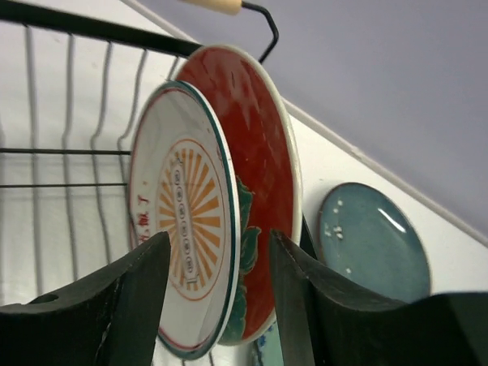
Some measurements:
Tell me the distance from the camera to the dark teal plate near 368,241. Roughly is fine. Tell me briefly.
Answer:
Looks like 0.47 meters.
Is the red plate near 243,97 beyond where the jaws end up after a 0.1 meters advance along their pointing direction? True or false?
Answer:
False
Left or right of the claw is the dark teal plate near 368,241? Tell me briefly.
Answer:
Right, no doubt.
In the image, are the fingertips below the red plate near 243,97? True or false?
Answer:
True.
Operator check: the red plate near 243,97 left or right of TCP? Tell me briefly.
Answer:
Right, I think.
